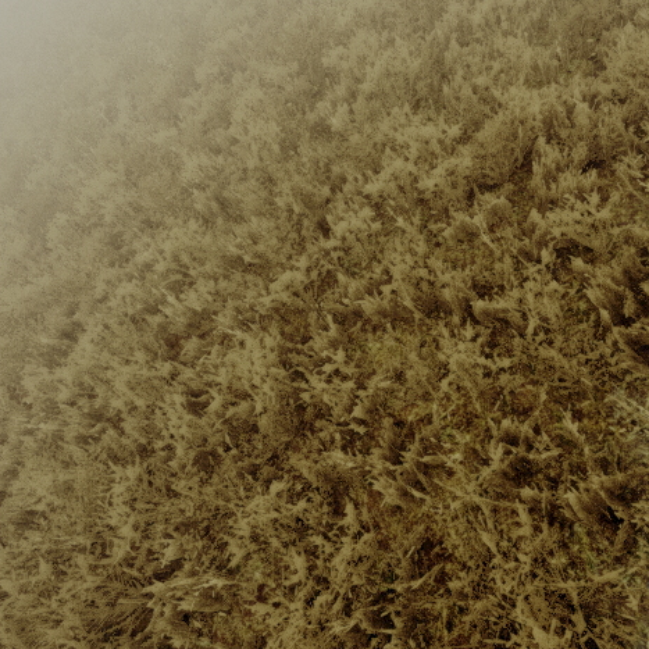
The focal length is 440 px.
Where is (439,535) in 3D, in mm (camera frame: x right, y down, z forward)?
(727, 1286, 2783)

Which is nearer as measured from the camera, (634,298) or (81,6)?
(634,298)

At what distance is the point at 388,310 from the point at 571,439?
62.5 inches

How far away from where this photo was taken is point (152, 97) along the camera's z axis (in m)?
6.83

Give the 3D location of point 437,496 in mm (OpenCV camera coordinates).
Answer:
(739, 1093, 2885)

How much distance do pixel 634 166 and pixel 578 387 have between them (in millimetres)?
1714

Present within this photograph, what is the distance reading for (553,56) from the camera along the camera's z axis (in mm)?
3855

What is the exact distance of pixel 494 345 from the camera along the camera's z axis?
311 centimetres

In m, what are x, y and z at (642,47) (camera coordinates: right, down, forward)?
(2.41, -2.10, 2.98)

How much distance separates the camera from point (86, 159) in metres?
7.61

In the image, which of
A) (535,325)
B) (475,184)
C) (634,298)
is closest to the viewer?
(634,298)

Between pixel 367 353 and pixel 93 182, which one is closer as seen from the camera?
pixel 367 353

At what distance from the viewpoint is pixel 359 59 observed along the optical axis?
4738mm

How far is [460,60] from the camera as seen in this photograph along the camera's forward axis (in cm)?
442

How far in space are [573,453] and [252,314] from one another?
2.88 meters

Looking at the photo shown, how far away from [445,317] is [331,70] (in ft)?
12.6

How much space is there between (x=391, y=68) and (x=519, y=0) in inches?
56.6

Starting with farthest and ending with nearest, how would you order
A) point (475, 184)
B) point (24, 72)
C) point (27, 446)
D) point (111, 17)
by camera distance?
point (24, 72), point (111, 17), point (27, 446), point (475, 184)

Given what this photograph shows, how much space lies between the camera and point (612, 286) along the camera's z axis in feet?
8.43

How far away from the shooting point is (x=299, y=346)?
3.66m

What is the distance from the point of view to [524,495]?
8.09ft

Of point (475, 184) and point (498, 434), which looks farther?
point (475, 184)

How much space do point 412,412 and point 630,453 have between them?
1.35m
